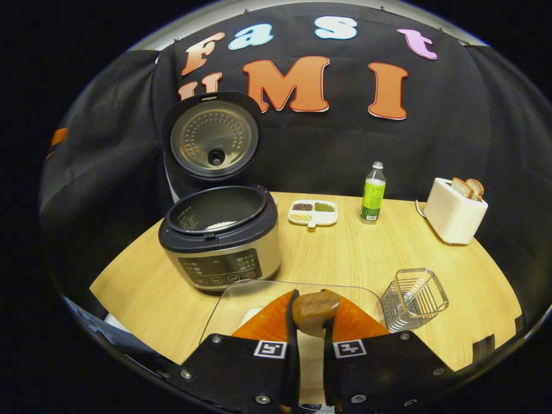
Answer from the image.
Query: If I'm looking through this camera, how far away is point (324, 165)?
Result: around 726 millimeters
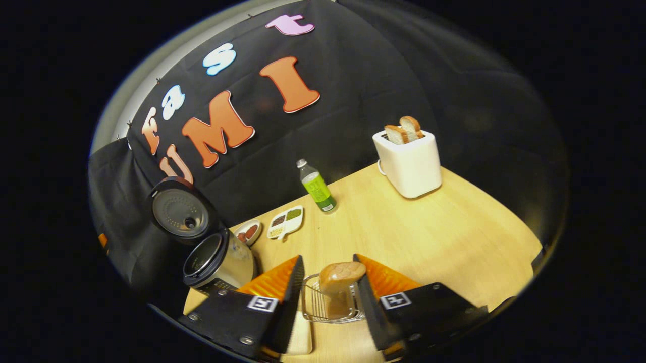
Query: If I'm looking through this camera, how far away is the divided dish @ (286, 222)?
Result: around 575 millimeters
